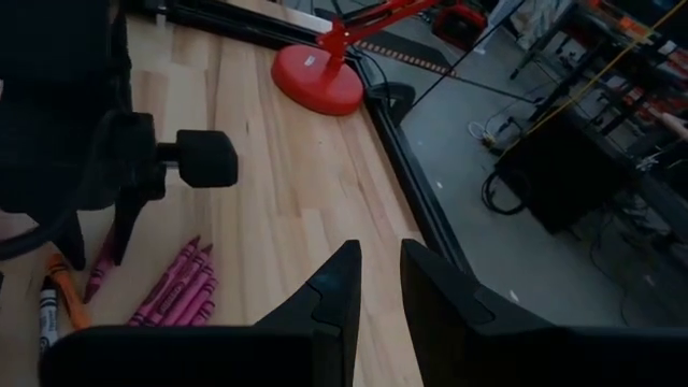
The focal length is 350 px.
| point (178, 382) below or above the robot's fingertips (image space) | Below |
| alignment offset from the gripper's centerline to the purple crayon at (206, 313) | Left by 0.12 metres / down by 0.12 metres |
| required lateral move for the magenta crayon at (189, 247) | Left |
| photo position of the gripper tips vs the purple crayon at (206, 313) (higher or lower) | Higher |
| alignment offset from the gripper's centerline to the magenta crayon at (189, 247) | Left by 0.14 metres / down by 0.09 metres |
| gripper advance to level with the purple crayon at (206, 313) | 0.12 metres |
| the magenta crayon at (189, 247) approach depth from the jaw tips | 0.16 metres |
